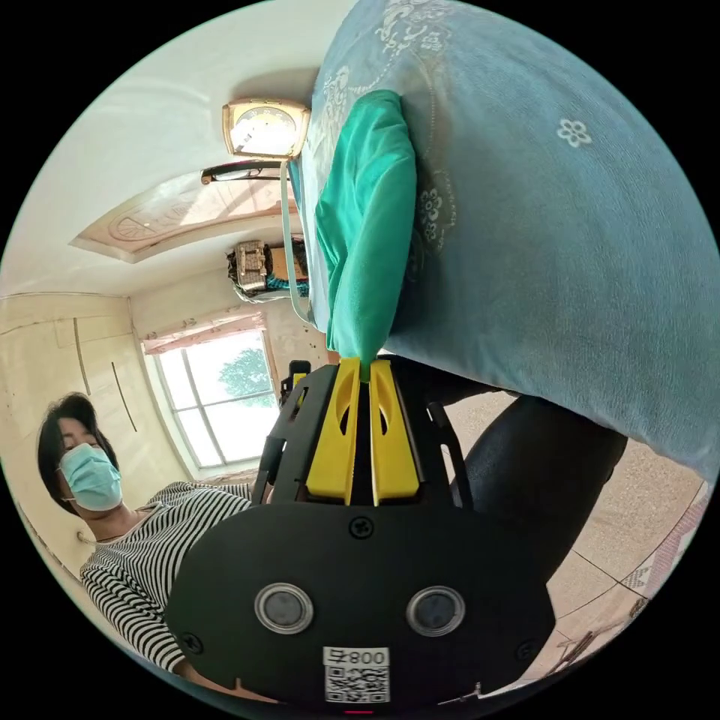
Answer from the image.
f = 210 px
Verify: the point at (x=214, y=303) has smaller depth from the camera than the point at (x=247, y=334).
(A) Yes
(B) No
-> A
Less than 0.04 m between the lens and the point at (x=315, y=439)?
(A) No
(B) Yes
-> A
Please determine how far apart the point at (x=279, y=346) and the point at (x=315, y=439) are.
(A) 5.03 m
(B) 3.07 m
-> B
Which has the larger distance to the camera, the point at (x=420, y=445) or the point at (x=279, y=346)?
(A) the point at (x=279, y=346)
(B) the point at (x=420, y=445)
-> A
How far into the scene is the point at (x=273, y=307), counting from the camera?
(A) 2.72 m
(B) 6.22 m
(C) 4.11 m
-> A
Length of the straight line joining the point at (x=247, y=334) and the point at (x=273, y=307)?
(A) 2.04 m
(B) 0.59 m
(C) 3.78 m
(D) 1.10 m
-> B
